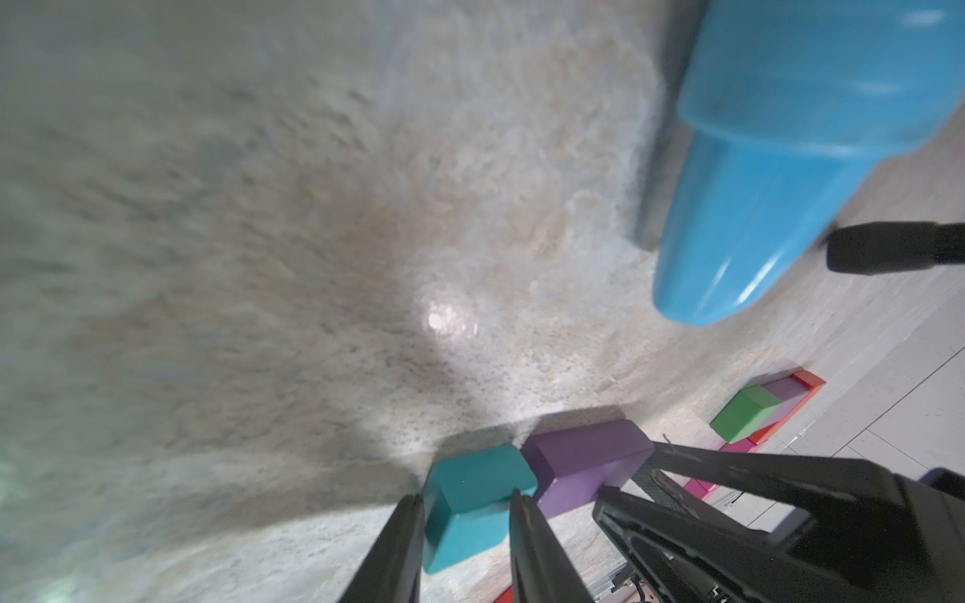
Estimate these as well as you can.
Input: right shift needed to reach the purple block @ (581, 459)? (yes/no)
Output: Yes
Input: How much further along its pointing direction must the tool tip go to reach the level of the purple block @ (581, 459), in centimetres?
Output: 1.8 centimetres
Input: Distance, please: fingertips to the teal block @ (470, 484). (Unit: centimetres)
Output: 0.8 centimetres
